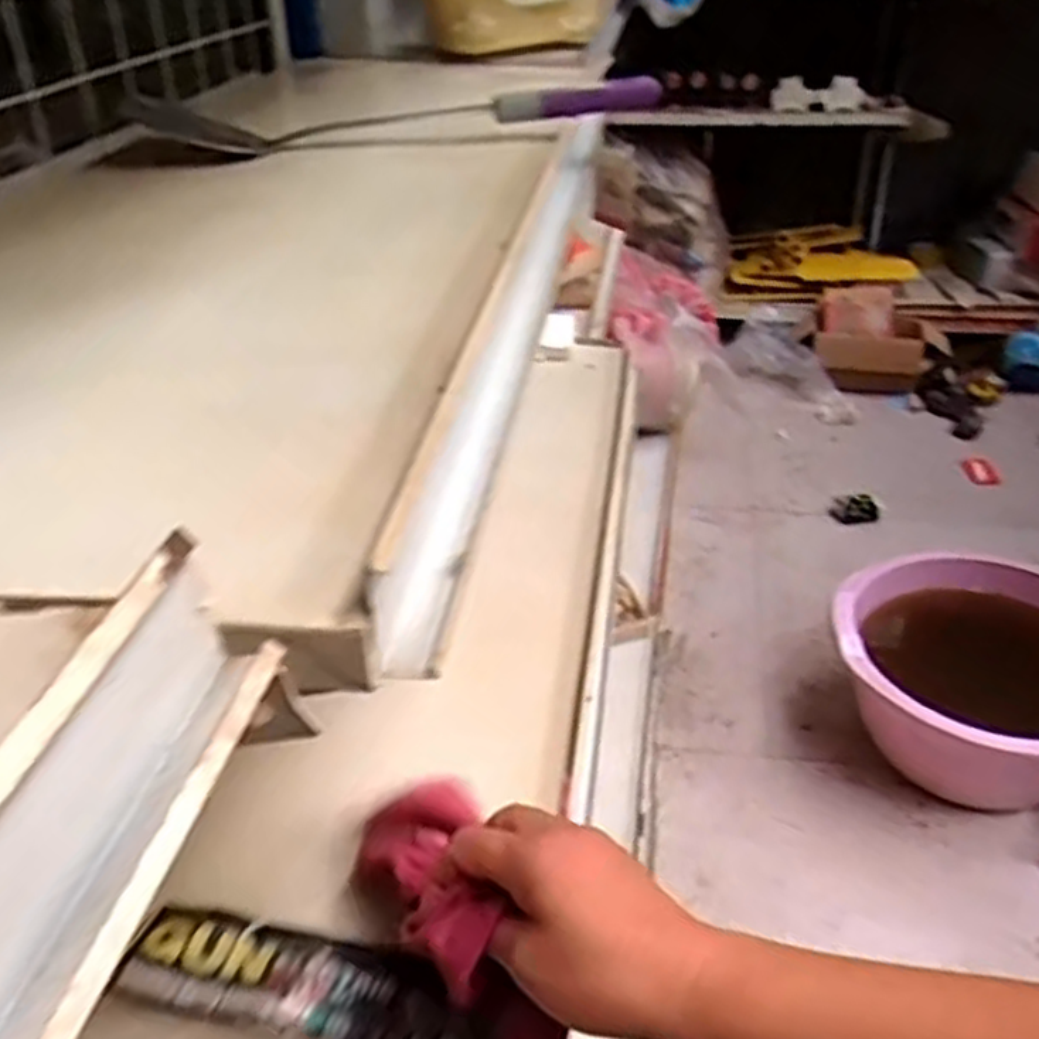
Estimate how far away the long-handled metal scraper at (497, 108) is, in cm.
68.8
